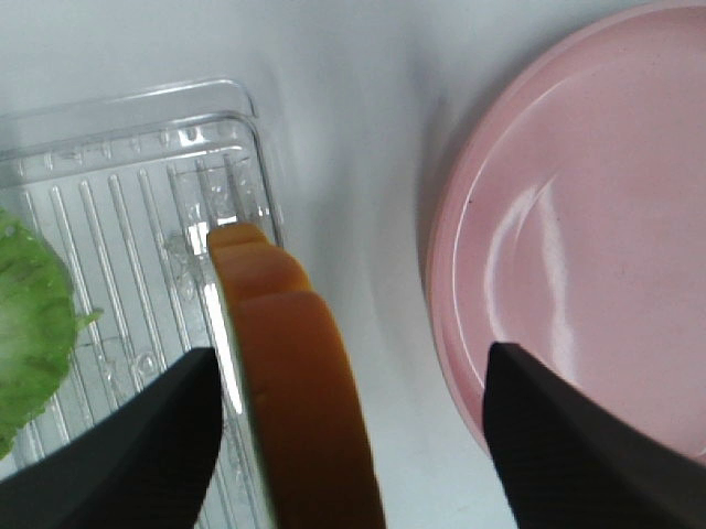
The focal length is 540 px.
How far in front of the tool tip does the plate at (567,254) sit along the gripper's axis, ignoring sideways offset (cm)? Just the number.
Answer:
11.0
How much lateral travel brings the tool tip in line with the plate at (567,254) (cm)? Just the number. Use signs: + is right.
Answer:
+9.3
